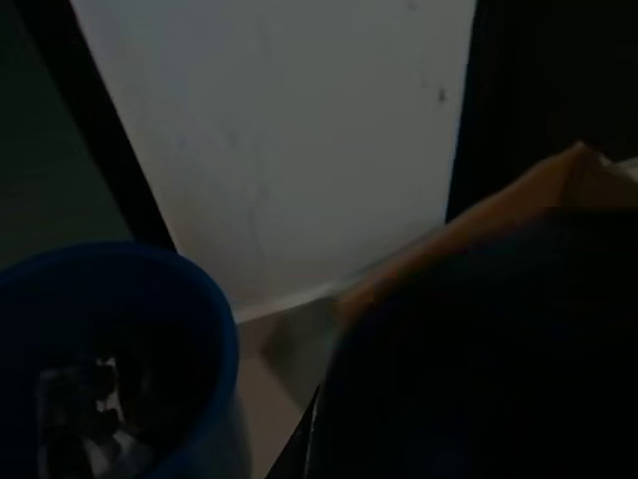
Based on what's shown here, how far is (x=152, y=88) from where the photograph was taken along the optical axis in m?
0.538

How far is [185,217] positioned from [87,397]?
8.60 inches

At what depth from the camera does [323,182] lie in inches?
26.68

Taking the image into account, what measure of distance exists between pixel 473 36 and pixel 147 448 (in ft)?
1.825

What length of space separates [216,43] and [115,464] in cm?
44.8

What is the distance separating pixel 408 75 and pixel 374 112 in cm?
5.1

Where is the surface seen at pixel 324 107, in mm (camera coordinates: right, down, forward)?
(7, -128, 601)

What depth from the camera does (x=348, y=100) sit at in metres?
0.604

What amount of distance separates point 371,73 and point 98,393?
1.439ft

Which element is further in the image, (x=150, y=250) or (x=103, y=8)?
(x=150, y=250)

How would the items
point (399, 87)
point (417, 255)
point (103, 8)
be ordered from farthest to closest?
point (417, 255) > point (399, 87) > point (103, 8)

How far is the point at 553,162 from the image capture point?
817mm

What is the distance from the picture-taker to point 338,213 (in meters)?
0.723

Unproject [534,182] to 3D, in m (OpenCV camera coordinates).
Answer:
(0.298, -0.079, 0.816)

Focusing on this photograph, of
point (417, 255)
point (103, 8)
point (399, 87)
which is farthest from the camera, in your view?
point (417, 255)

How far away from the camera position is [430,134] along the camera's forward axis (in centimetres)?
67.3

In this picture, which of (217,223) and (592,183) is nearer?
(217,223)

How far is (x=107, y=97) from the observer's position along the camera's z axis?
0.533 metres

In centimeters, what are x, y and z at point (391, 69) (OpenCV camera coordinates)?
(7.2, -16.5, 59.3)

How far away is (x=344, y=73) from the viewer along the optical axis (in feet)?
1.901

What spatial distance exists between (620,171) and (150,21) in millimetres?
628

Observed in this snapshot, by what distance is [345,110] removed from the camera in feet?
2.009

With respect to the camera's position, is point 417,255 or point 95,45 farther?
point 417,255
